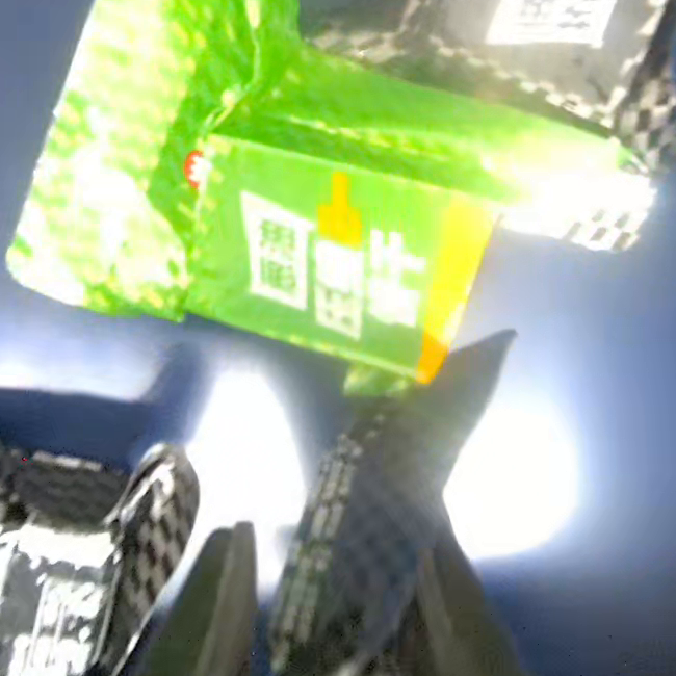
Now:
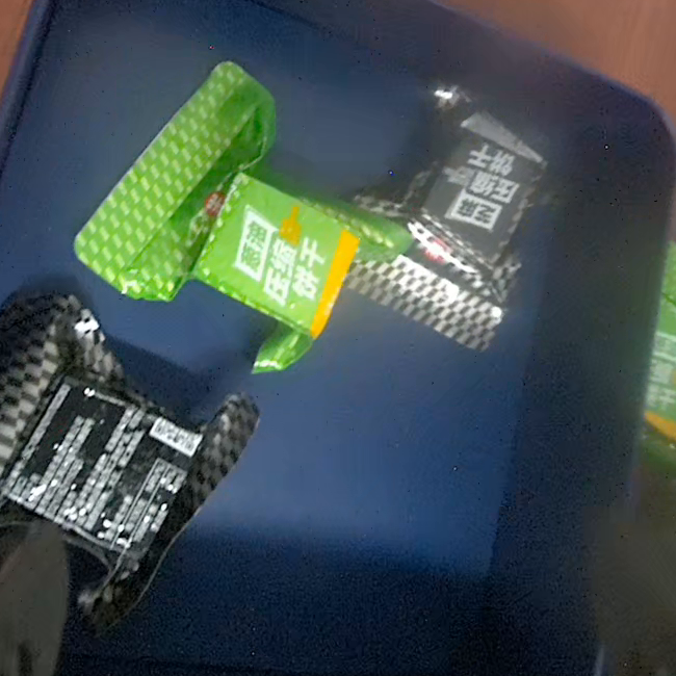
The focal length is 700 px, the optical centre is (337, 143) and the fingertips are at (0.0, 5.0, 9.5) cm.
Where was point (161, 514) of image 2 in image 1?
[82, 648]
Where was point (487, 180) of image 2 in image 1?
out of view
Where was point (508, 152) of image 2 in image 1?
out of view
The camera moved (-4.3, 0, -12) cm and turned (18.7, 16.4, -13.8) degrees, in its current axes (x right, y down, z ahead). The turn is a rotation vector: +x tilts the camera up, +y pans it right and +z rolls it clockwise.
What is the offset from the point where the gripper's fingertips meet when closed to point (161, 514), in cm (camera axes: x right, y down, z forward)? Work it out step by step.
In image 1: (82, 648)
Lens distortion: small
With the camera's turn undone = (82, 648) rotated by (-18.7, -16.4, 13.8) degrees = (-626, 1174)
Parallax in x = -626 − 161 = -787 px
Pixels from centre = -626 − 337 = -963 px
Depth = (focal length × move right − pixels from centre × move ahead) ÷ parallax = (700 × (-4.3) − (-963) × (-12)) ÷ (-787) = (-3010 − 11556) ÷ (-787) = -14566 ÷ (-787) = 18.5 cm
Right of the camera ≈ -4.7 cm
Down from the camera ≈ 9.2 cm
From the fingertips = (right, down, depth) − fingertips = (-4.7, 9.2, 18.5) − (0.0, 5.0, 9.5) = (-4.7, 4.2, 9.0) cm
Between the fingers? no
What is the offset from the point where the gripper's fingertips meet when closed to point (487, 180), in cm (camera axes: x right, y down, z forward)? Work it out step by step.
In image 1: out of view, so can't triangulate
Estimated depth ≈ 22.7 cm
Right of the camera = (x − centre x) × depth ÷ focal length = (487 − 337) × 22.7 ÷ 700 = 4.9 cm
Down from the camera = (y − centre y) × depth ÷ focal length = (180 − 143) × 22.7 ÷ 700 = 1.2 cm
From the fingertips = (right, down, depth) − fingertips = (4.9, 1.2, 22.7) − (0.0, 5.0, 9.5) = (4.9, -3.8, 13.2) cm
Between the fingers? no
